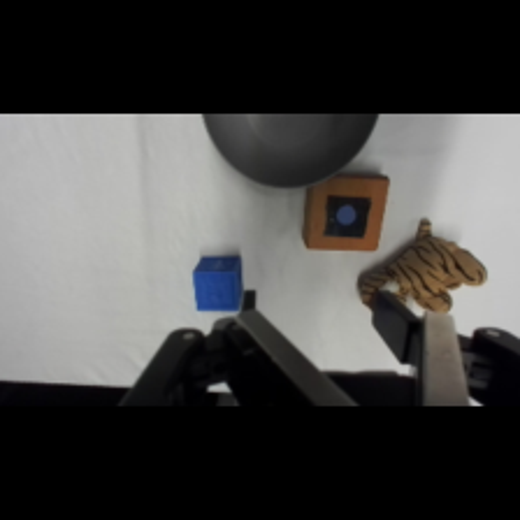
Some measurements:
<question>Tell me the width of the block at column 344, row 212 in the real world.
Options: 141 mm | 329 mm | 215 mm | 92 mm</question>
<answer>92 mm</answer>
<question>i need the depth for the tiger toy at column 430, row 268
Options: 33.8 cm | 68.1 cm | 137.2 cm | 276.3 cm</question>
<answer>33.8 cm</answer>
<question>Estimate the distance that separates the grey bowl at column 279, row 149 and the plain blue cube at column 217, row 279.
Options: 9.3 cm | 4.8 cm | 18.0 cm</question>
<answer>18.0 cm</answer>
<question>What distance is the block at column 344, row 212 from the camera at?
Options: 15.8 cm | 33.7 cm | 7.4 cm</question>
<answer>33.7 cm</answer>
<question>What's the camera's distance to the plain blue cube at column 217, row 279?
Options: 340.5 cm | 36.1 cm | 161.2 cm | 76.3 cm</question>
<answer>36.1 cm</answer>
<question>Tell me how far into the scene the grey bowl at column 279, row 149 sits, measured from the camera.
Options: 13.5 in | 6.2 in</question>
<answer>13.5 in</answer>
